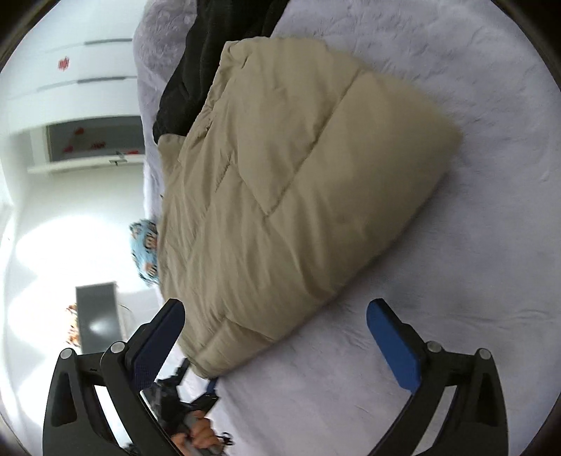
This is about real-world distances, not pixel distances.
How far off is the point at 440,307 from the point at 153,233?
91.5 centimetres

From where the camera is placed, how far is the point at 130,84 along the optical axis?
44.61 inches

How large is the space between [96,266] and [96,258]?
8.5 centimetres

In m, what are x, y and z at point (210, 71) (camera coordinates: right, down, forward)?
(-0.087, -0.228, 0.218)

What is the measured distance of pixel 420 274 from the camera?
9.4 centimetres

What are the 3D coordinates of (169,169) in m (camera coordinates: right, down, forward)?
(-0.157, -0.102, 0.282)

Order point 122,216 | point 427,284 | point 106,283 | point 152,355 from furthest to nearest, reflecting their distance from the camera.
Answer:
point 122,216, point 106,283, point 427,284, point 152,355

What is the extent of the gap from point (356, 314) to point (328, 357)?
5.2cm

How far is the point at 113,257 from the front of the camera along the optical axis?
1.53 metres

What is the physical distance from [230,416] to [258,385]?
272 mm

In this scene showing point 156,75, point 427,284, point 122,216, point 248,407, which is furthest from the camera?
point 122,216

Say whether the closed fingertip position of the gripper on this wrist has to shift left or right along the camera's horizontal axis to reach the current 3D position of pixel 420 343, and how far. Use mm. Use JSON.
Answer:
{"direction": "right", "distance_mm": 53}

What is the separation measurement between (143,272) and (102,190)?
5.694 ft

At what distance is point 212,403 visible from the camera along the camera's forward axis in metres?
0.34

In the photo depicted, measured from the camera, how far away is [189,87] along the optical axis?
0.27 metres

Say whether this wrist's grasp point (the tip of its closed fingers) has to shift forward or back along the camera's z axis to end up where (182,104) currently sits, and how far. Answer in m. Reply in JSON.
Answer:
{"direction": "forward", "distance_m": 0.162}

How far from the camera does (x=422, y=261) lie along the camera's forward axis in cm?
9.3

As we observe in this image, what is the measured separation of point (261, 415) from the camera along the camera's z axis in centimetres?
24.4

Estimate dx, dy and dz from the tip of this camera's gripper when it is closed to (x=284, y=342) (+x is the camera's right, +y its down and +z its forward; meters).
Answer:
(0.009, 0.067, 0.066)

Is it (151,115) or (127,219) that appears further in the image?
(127,219)

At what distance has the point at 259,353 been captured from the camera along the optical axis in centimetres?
23.5

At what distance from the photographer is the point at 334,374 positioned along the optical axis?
5.68 inches

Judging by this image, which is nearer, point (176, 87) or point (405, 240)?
point (405, 240)

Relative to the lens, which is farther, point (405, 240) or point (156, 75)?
point (156, 75)

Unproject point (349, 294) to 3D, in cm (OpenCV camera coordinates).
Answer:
(5.0, 3.7, 13.4)

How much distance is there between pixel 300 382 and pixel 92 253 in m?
2.05

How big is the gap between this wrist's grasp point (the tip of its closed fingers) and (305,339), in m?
0.07
